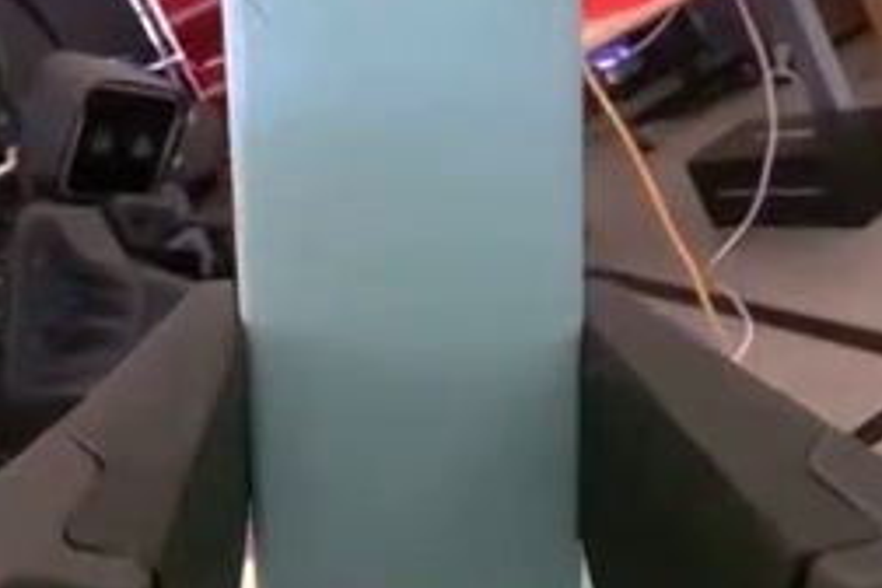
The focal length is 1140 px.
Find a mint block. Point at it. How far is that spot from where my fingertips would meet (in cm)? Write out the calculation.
Where the fingertips would meet: at (389, 332), depth ≈ 10.9 cm
Mint block: at (404, 260), depth ≈ 9.5 cm
Forward = object depth - fingertip depth = 9.5 - 10.9 = -1.4 cm
Right of the fingertips ≈ 0.0 cm
Down from the fingertips ≈ -0.8 cm
Straight-line distance = √(forward² + right² + down²) = √((-1.4)² + 0.0² + (-0.8)²) = 1.6 cm
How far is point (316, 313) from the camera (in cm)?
9.6
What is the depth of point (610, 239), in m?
3.305
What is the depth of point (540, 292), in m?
0.094
